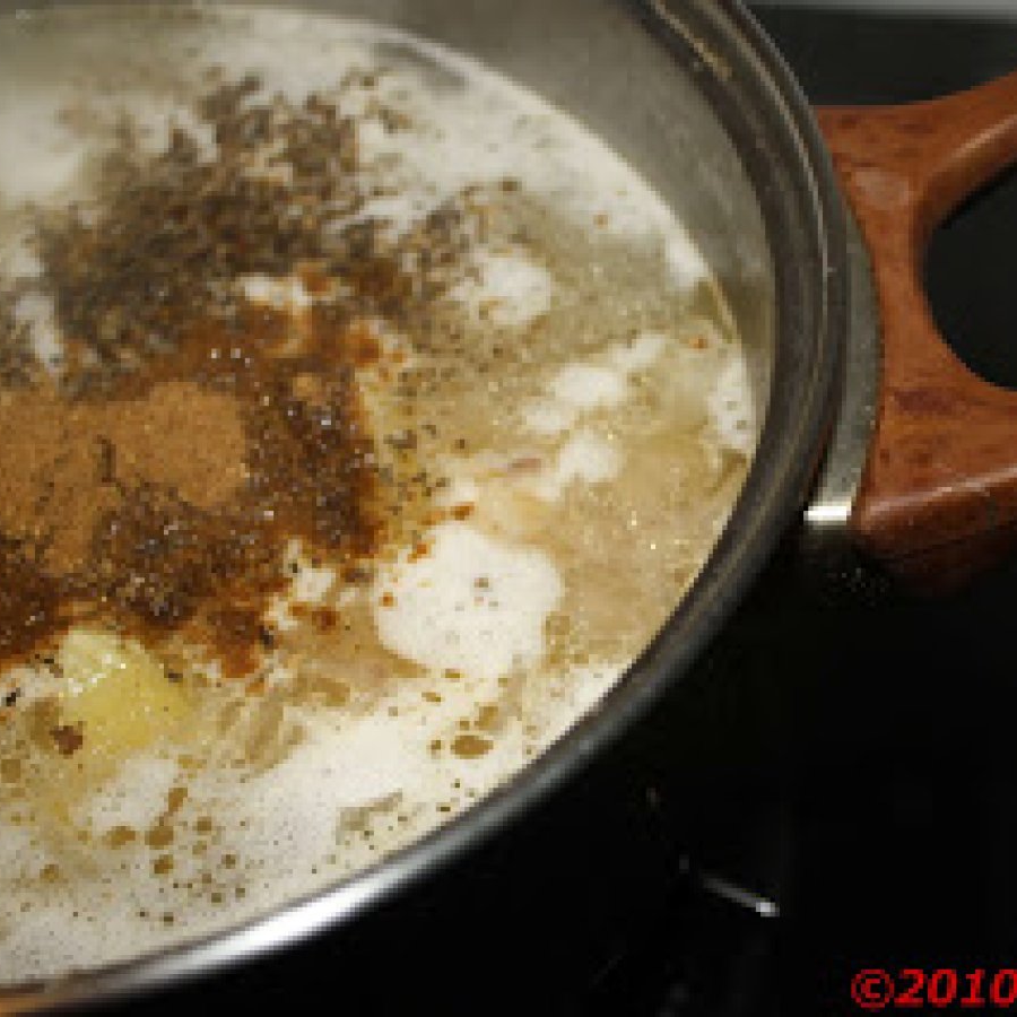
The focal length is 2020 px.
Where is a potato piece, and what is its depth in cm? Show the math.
Pixel: (116, 693)
Opposite edges: (61, 643), (167, 735)
Span in pixels = sqrt((167 - 61)**2 + (735 - 643)**2) = 140 px
True span ~ 2.4 cm
Distance from the camera = focal length * true span / span in pixels = 2020 * 2.4 / 140 = 34.6 cm
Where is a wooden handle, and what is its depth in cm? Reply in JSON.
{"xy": [980, 425], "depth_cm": 32.5}
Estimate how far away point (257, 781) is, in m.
0.337
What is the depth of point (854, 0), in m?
0.484
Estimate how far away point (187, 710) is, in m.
0.344
